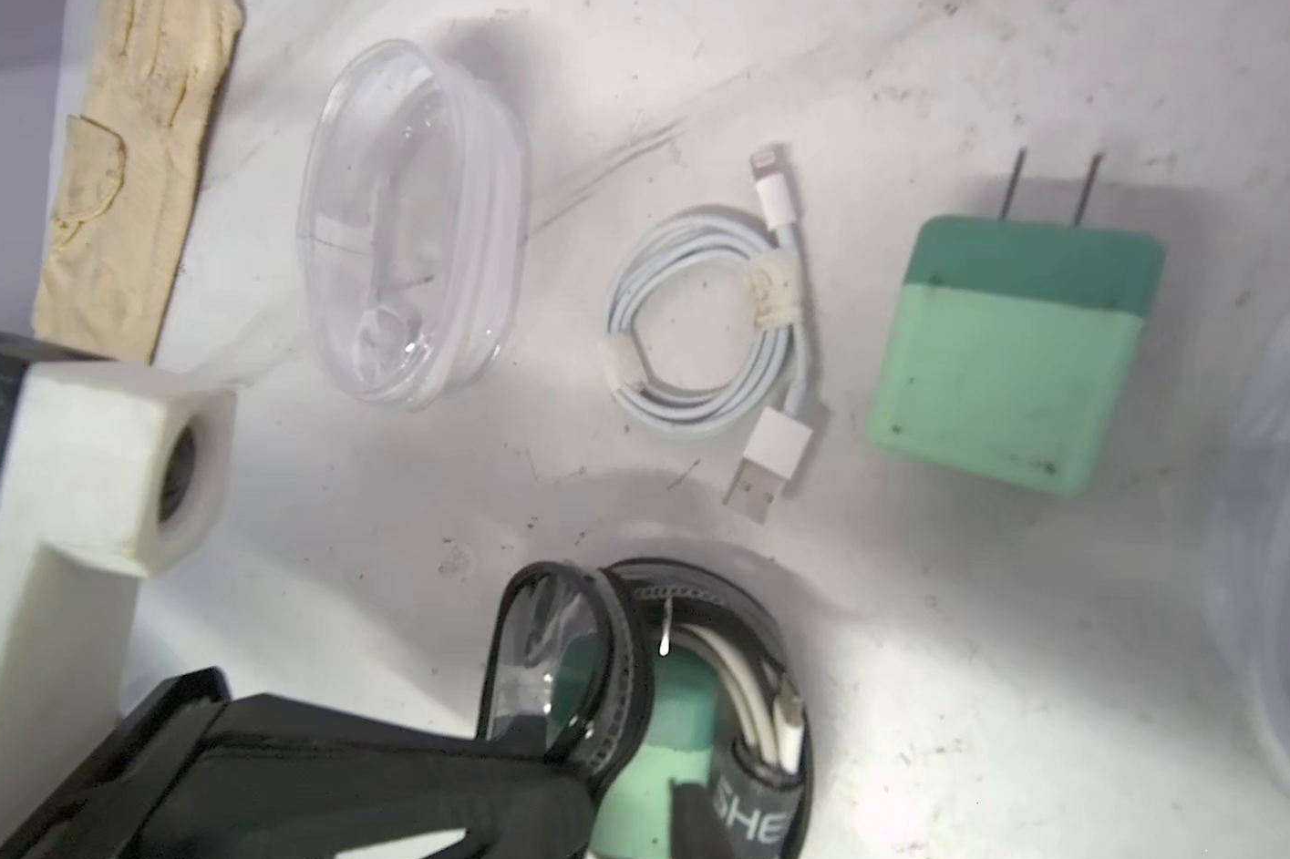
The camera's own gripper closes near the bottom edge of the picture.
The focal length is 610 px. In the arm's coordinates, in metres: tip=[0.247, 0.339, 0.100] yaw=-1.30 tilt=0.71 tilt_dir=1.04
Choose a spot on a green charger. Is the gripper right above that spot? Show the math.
Green charger: pixel (1027, 300)
Spot straight below the gripper: (736, 708)
Error right in the image ≈ 0.058 m
Error up in the image ≈ 0.082 m
Image right, in the arm's axes = (cos(yaw), sin(yaw)) = (cos(-1.30), sin(-1.30)) = (0.267, -0.964)
Image up, in the arm's axes = (-sin(yaw), cos(yaw)) = (0.964, 0.267)
Move = error right × image right + error up × image up = 0.058 × (0.267, -0.964) + 0.082 × (0.964, 0.267) = (0.095, -0.034) m
Target = tip + move = (0.247, 0.339) + (0.095, -0.034) = (0.342, 0.305) m
Distance to move = √(0.095² + (-0.034)²) = 0.101 m
Lined up (within 0.02 m)? 0.101 ≥ 0.02, so no
